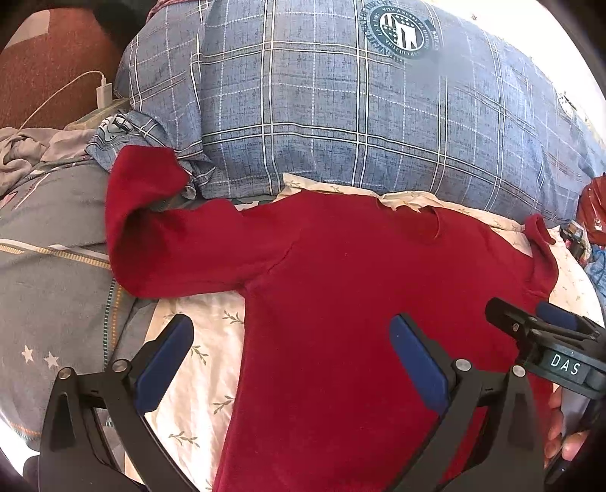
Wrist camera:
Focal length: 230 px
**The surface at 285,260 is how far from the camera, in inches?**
8.8

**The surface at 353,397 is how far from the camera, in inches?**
5.5

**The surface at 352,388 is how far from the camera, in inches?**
5.7

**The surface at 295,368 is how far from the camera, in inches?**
6.2

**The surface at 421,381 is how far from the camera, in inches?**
2.8

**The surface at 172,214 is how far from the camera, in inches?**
10.1

